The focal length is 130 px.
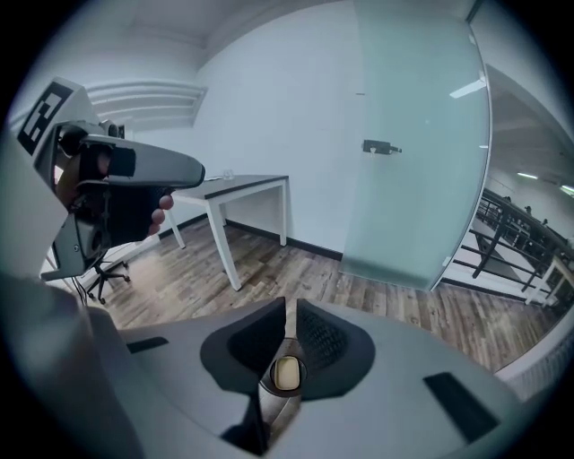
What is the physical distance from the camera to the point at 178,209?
197.0cm

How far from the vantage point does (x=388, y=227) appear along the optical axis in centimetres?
93.2

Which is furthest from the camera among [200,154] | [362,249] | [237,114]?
[200,154]

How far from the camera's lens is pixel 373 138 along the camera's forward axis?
28.76 inches

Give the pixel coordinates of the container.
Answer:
(287, 374)

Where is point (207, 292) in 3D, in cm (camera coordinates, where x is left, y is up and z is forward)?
(71.3, -54.7, 103.4)

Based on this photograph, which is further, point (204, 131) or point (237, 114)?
point (204, 131)

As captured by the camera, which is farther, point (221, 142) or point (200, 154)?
point (200, 154)

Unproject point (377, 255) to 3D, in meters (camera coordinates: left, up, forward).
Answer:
(-0.769, -0.222, 1.057)

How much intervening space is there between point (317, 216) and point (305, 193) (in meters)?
0.26

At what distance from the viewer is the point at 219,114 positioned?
1359 mm

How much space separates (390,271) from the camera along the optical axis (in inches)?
41.23

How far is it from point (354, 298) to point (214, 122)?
8.611ft

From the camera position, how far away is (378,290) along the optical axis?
103.3 cm

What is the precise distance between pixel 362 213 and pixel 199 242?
2.01 m

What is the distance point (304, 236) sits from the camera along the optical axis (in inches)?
59.89

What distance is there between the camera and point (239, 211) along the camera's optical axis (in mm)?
1918

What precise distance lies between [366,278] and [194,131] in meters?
3.22
